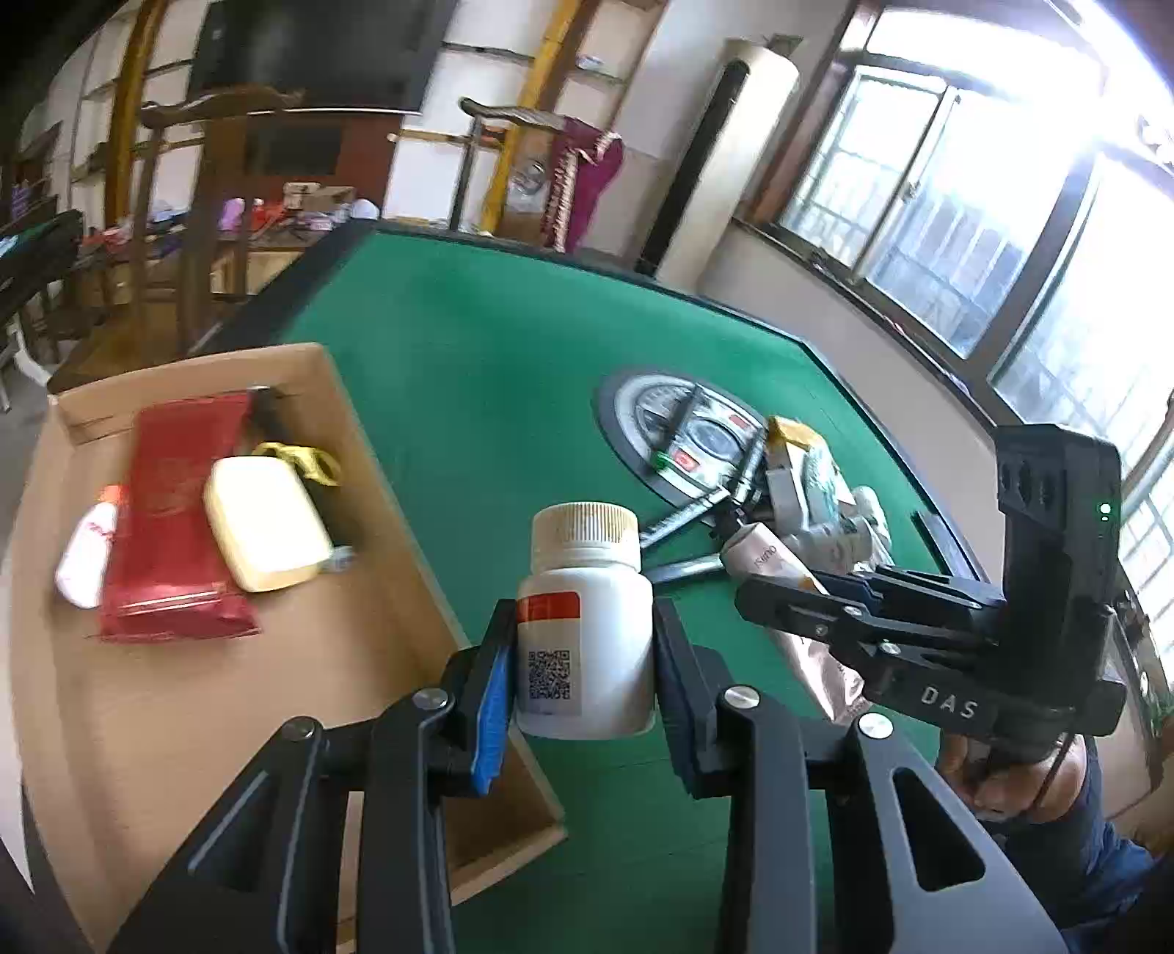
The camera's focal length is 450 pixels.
1. Towing the white pill bottle near (585, 632) and the cream soap-like block near (265, 511) away from the lens together, is the white pill bottle near (585, 632) the trailing one?
yes
2. Which wording, closer to or farther from, turns 'the yellow clip is ___ the lens than the white pill bottle near (585, 632)' into a correct statement?
farther from
3. If the white pill bottle near (585, 632) were slid straight toward the yellow clip, would it move left or right across the image?
left
4. Filling the blank in 'the white pill bottle near (585, 632) is to the ___ of the yellow clip', which word makes it false, left or right?
left
5. If the photo were rotated 180 degrees, which side would the cream soap-like block near (265, 511) end up on, right or left?
right
